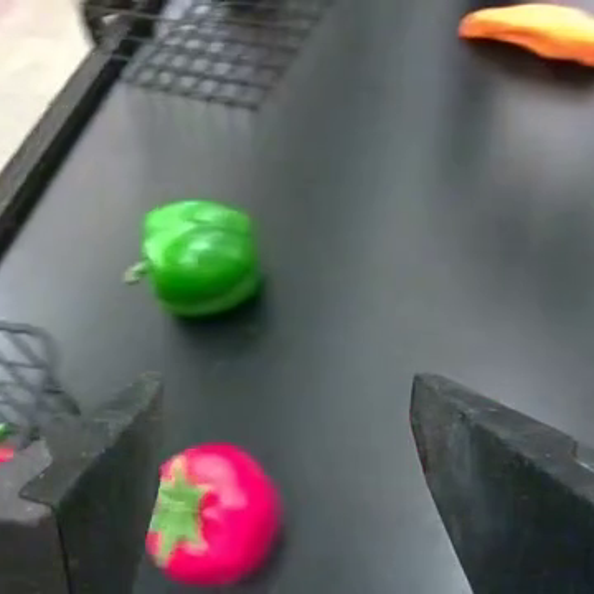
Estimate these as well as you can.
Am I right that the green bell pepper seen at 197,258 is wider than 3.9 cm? Yep
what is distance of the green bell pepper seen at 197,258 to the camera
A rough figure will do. It's roughly 34 cm from the lens.
